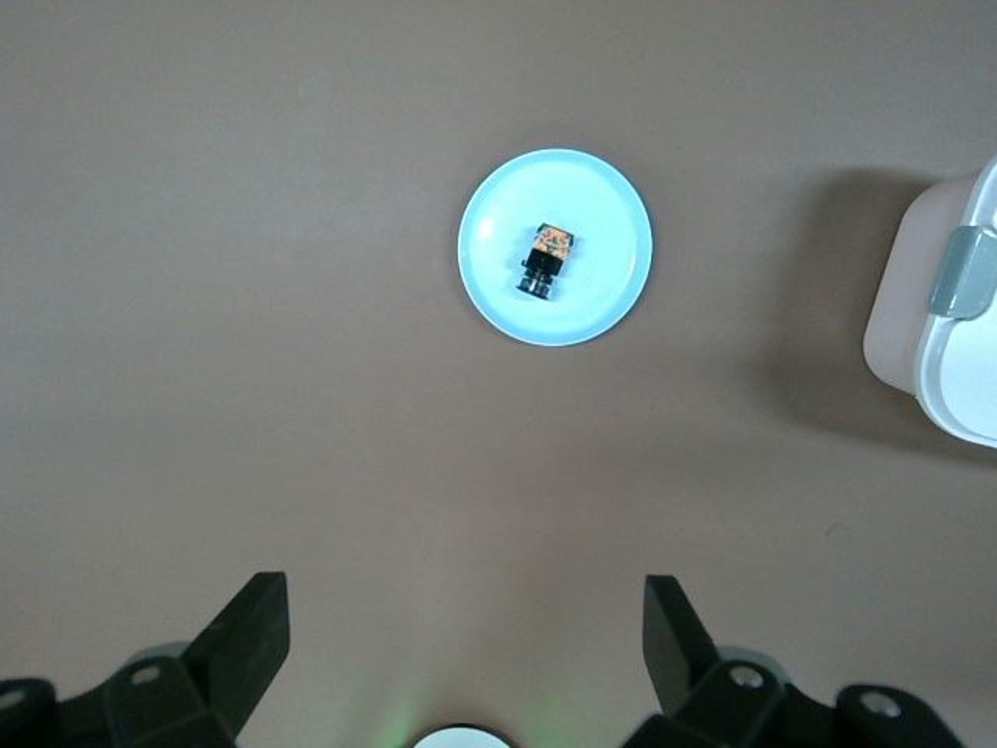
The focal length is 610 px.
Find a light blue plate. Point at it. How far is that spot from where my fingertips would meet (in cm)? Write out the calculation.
Where the fingertips would meet: pixel (465, 608), depth ≈ 16.4 cm
Light blue plate: pixel (569, 190), depth ≈ 58.2 cm
Forward = object depth - fingertip depth = 58.2 - 16.4 = 41.8 cm
Right of the fingertips ≈ 7.4 cm
Down from the fingertips ≈ -24.5 cm
Distance = √(forward² + right² + down²) = √(41.8² + 7.4² + (-24.5)²) = 49.0 cm
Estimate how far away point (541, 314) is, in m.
0.607
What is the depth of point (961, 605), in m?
0.640
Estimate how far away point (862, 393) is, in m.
0.605
